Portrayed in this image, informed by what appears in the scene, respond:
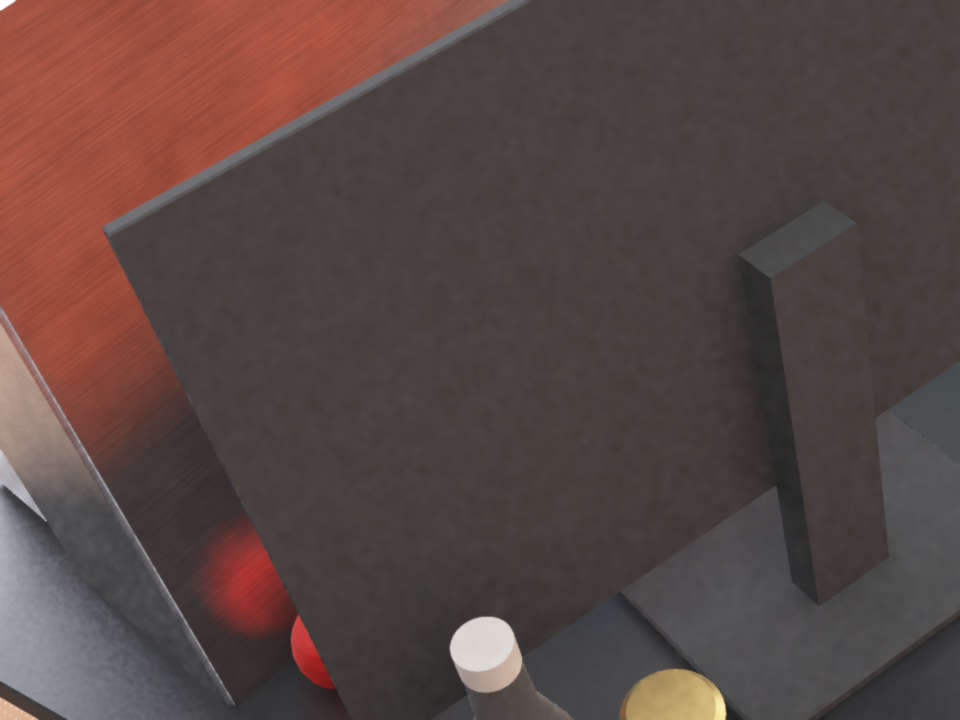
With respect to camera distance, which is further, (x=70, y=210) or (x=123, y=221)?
(x=70, y=210)

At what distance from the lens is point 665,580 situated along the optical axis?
1.04 m

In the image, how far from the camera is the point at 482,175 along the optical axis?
2.352 ft

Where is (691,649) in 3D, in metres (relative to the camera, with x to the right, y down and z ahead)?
(0.127, 0.173, 0.997)

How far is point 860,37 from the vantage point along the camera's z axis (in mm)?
799

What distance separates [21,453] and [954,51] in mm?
591

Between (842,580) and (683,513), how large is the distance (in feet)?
0.45

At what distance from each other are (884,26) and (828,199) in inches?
3.65

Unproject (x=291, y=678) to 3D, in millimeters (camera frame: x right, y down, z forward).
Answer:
(-120, 203, 1063)

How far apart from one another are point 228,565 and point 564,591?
220mm

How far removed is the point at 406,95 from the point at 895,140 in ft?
0.99

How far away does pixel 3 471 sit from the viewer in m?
1.20

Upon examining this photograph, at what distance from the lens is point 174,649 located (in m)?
1.07

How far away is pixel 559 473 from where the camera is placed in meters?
0.85

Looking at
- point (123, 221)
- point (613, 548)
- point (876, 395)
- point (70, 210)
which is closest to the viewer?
point (123, 221)

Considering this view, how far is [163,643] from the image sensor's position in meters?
1.08

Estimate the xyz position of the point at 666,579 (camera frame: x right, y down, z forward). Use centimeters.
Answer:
(11.6, 13.7, 103.8)

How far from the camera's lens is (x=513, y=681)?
763 millimetres

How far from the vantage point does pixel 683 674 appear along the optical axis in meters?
0.84

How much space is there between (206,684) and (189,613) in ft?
0.30

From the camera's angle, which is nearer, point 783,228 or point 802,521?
point 783,228

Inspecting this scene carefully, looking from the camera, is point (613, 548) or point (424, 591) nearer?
point (424, 591)

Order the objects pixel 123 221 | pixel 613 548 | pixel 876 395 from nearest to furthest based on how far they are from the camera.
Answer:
pixel 123 221 < pixel 613 548 < pixel 876 395
